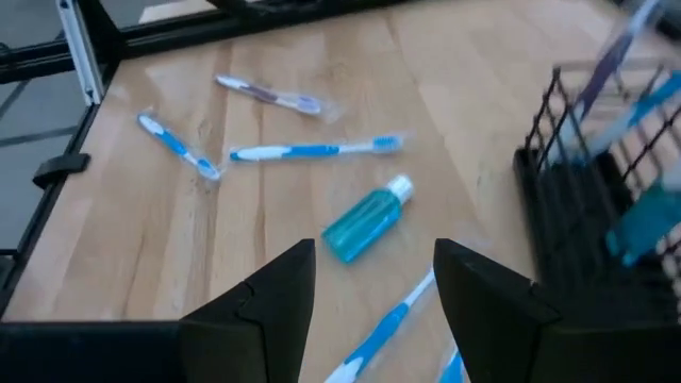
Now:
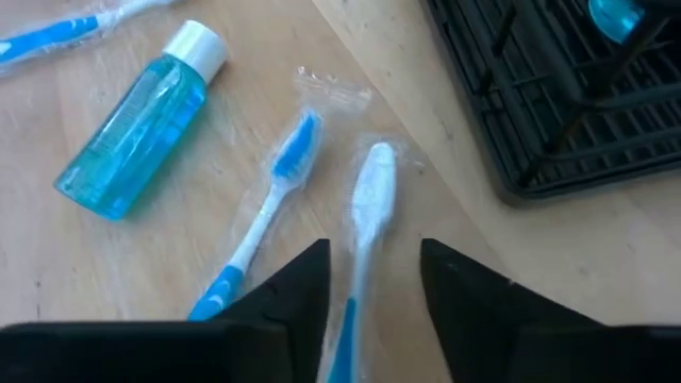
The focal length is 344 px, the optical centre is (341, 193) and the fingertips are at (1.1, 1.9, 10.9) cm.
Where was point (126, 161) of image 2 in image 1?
[356, 234]
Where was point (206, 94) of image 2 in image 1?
[399, 213]
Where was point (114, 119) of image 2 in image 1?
[355, 213]
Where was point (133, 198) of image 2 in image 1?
[355, 254]
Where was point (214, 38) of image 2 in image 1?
[409, 187]
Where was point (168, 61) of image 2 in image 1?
[388, 192]
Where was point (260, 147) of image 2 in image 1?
[421, 248]
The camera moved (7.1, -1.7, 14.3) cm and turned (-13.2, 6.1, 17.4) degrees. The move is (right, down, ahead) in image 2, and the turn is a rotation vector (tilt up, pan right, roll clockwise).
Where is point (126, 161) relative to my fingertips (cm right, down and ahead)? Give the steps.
Match in image 1: (356, 234)
Lens distortion: small
With the camera's turn undone = (356, 234) rotated by (13.2, -6.1, -17.4) degrees = (319, 155)
Disparity in x = 319 - 126 = 193 px
Pixels from centre = 319 - 341 = -22 px
Depth = (focal length * move right - pixels from centre * move ahead) / disparity = (344 * 7.1 - (-22) * 14.3) / 193 = (2442.4 - (-314.6)) / 193 = 2757 / 193 = 14.3 cm
Right of the camera ≈ -9.1 cm
Down from the camera ≈ -1.3 cm
Offset = (right, down, depth) - fingertips = (-9.1, -1.3, 14.3) - (1.1, 1.9, 10.9) = (-10.2, -3.2, 3.4) cm
Would the fingertips close on that exact spot? no
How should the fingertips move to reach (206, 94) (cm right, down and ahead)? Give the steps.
Match in image 1: (399, 213)
Lens distortion: small
With the camera's turn undone = (399, 213) rotated by (13.2, -6.1, -17.4) degrees = (354, 122)
Disparity in x = 354 - 206 = 148 px
Pixels from centre = 354 - 341 = 13 px
Depth = (focal length * move right - pixels from centre * move ahead) / disparity = (344 * 7.1 - 13 * 14.3) / 148 = (2442.4 - 185.9) / 148 = 2256.5 / 148 = 15.2 cm
Right of the camera = (x - centre x) * depth / focal length = (206 - 341) * 15.2 / 344 = -6.0 cm
Down from the camera = (y - centre y) * depth / focal length = (94 - 193) * 15.2 / 344 = -4.4 cm
Offset = (right, down, depth) - fingertips = (-6.0, -4.4, 15.2) - (1.1, 1.9, 10.9) = (-7.1, -6.3, 4.3) cm
Would the fingertips close on that exact spot? no
